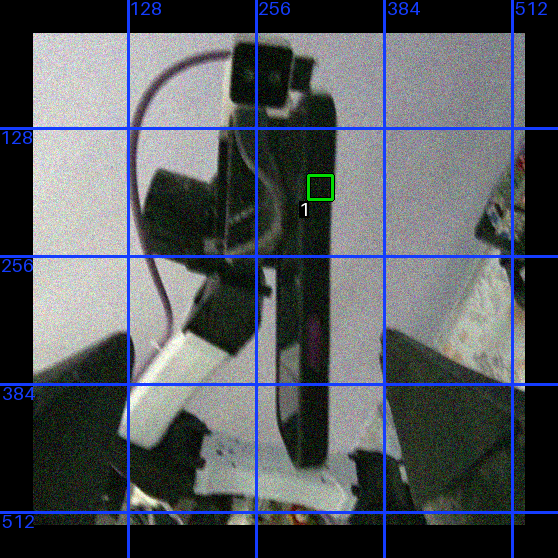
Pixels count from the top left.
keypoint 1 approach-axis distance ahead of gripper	5 centimetres.
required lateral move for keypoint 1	Right.
